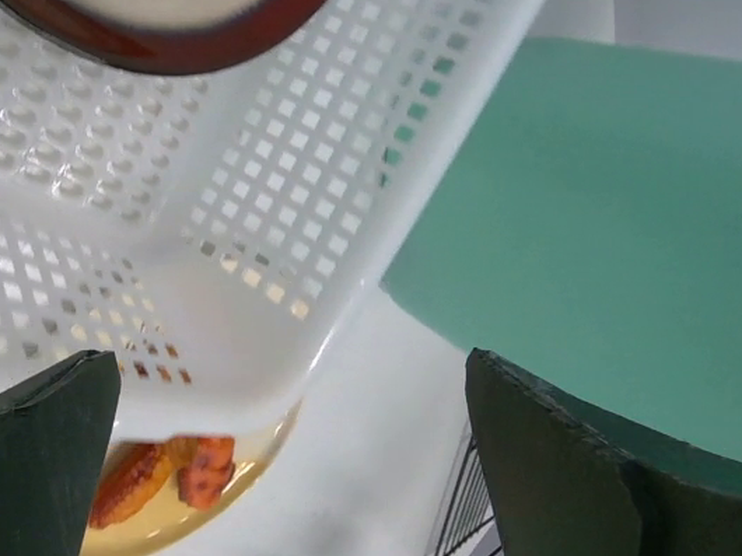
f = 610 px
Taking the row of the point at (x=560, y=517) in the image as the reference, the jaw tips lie above it.
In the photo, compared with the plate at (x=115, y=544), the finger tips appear higher.
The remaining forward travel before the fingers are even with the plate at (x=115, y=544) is 1.7 inches.
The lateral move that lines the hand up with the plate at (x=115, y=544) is 4.3 inches to the left.
